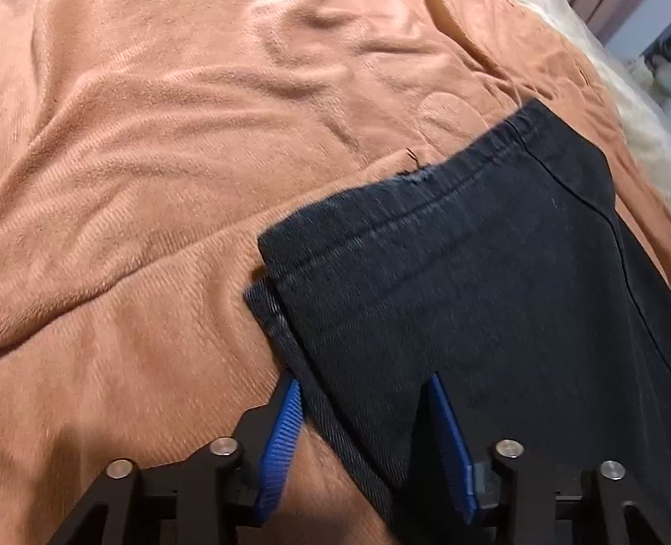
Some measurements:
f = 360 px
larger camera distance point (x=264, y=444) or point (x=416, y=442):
point (x=416, y=442)
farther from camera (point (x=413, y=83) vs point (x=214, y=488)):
point (x=413, y=83)
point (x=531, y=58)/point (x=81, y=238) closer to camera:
point (x=81, y=238)
